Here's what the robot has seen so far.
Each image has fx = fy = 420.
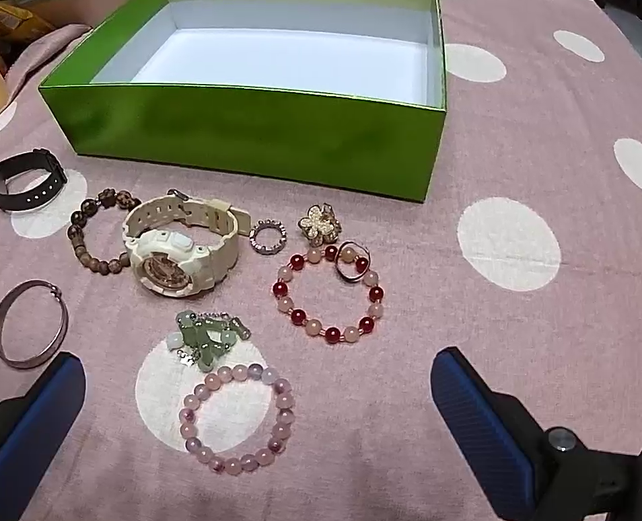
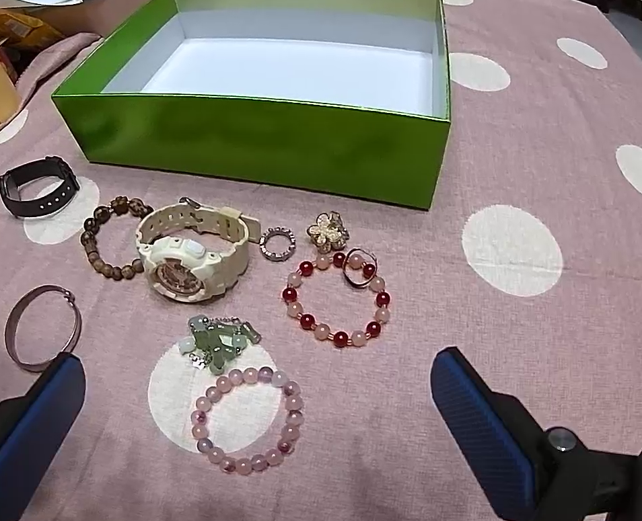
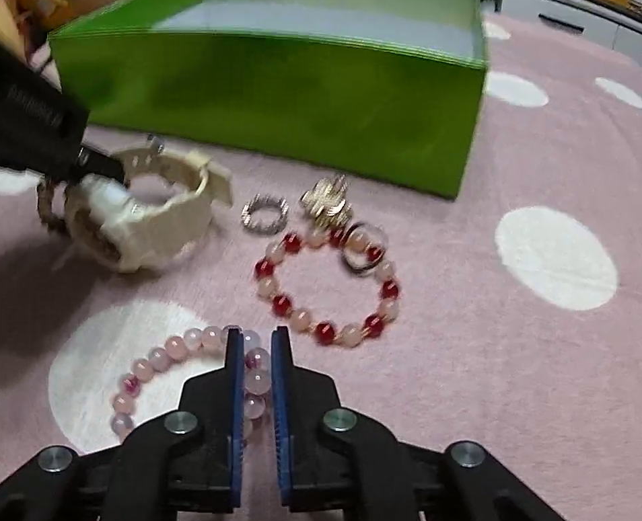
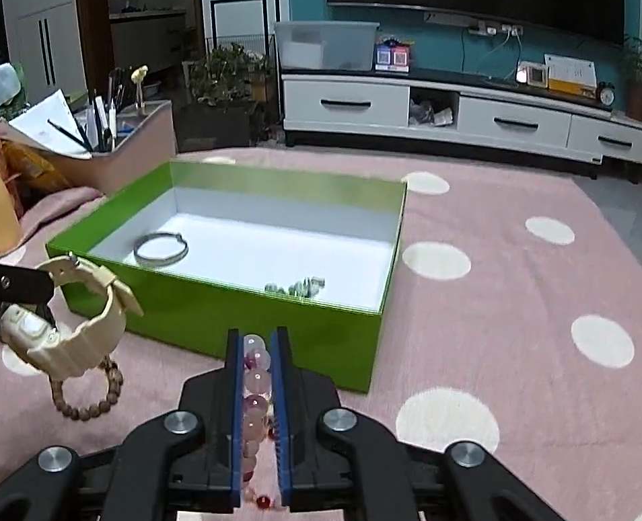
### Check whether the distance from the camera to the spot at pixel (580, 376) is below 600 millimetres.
Yes.

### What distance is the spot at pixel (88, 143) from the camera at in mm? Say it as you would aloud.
Five hundred eight millimetres.

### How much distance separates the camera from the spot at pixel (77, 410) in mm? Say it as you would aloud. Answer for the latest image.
Two hundred forty millimetres.

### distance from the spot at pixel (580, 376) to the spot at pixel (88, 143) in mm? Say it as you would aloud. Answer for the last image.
Six hundred forty-four millimetres.

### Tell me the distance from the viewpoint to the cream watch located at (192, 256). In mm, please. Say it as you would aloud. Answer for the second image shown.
Two hundred six millimetres.

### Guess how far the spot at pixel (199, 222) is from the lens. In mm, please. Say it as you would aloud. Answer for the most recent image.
Four hundred seventy-four millimetres.

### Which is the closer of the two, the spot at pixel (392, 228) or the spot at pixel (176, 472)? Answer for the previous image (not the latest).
The spot at pixel (176, 472).

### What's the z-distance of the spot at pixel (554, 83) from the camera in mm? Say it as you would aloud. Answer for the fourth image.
One thousand eight hundred eighteen millimetres.

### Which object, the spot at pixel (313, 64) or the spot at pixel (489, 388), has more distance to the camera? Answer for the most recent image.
The spot at pixel (313, 64).

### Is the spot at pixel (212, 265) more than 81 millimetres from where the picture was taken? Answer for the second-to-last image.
Yes.

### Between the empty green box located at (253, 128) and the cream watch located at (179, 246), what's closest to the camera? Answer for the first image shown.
The cream watch.

